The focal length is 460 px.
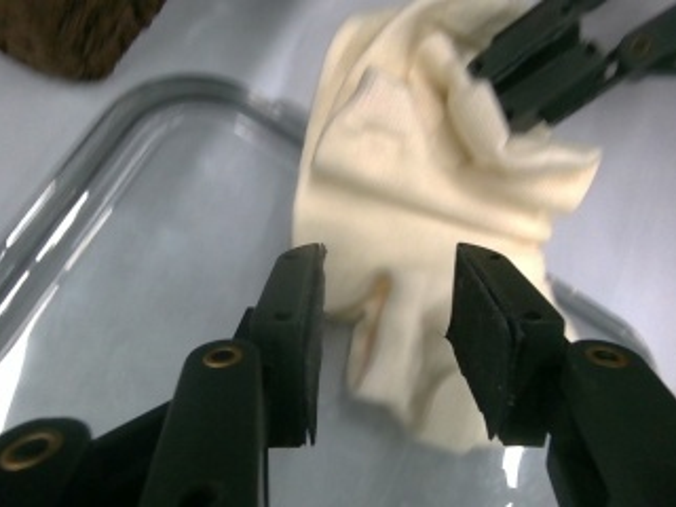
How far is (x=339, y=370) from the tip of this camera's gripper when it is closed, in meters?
0.034

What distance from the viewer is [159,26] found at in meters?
0.138

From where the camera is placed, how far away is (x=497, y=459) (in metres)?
0.141

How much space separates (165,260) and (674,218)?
0.193 meters

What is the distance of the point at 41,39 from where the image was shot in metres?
0.106

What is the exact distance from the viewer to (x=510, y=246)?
0.129 meters

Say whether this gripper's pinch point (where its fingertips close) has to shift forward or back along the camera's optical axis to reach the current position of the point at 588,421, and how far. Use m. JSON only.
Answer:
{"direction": "back", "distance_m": 0.060}

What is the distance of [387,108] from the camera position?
0.365ft

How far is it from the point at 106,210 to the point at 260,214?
4.1 centimetres

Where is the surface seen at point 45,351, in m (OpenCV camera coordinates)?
(-0.072, 0.024, 0.113)

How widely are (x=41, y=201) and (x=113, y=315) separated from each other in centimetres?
3.5

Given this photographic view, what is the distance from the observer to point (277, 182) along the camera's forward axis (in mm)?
138

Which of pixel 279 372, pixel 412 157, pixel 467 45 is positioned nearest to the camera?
pixel 279 372

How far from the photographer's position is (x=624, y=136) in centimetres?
18.3

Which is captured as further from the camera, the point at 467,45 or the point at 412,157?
the point at 467,45

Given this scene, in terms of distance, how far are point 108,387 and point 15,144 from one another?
0.068 meters

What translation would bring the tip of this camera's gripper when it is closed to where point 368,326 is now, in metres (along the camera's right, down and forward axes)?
(-0.004, 0.011, 0.000)

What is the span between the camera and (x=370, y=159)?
0.111 metres

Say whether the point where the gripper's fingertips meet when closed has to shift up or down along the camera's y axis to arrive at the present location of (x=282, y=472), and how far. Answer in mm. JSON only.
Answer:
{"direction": "down", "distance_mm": 51}

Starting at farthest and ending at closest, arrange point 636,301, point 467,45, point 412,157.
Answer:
point 636,301 → point 467,45 → point 412,157

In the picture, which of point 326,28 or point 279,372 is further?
point 326,28

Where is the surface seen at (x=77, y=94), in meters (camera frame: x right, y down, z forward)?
(-0.073, -0.044, 0.128)

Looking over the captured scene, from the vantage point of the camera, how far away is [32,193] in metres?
0.120

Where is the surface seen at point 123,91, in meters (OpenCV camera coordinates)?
(-0.061, -0.046, 0.131)

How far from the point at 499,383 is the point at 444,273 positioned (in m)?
0.053

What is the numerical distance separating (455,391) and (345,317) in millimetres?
33
